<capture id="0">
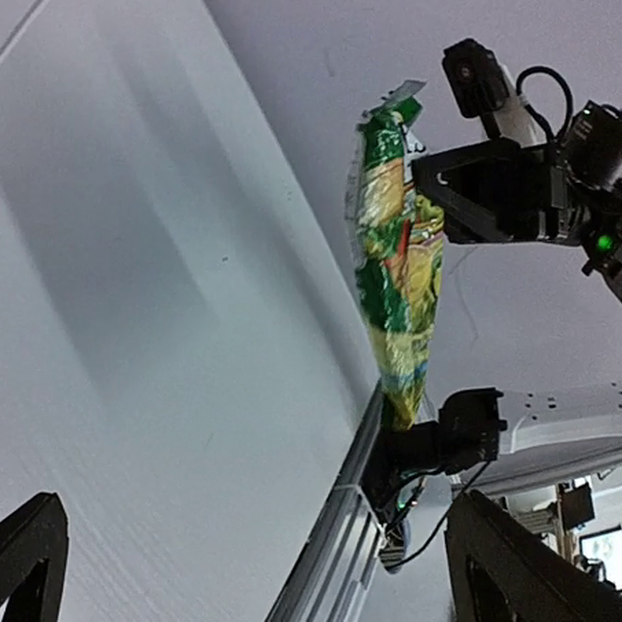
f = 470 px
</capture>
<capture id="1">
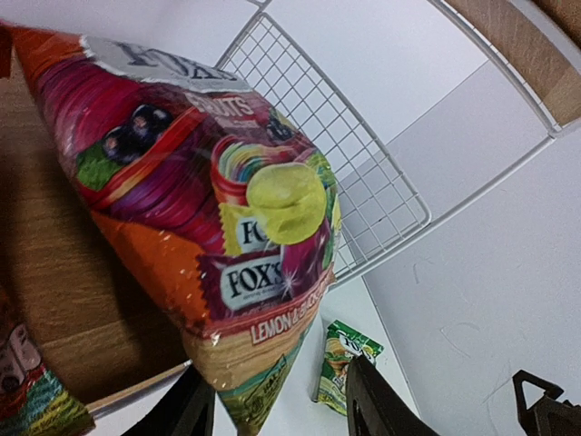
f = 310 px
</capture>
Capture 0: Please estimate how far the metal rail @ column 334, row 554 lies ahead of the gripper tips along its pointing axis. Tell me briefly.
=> 183mm along the approach axis.
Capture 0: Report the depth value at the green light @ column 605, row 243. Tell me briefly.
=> Estimated at 292mm.
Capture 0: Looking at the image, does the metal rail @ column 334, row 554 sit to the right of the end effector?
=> yes
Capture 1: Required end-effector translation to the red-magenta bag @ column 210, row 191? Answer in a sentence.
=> It's 18mm left, 59mm up and 13mm forward.
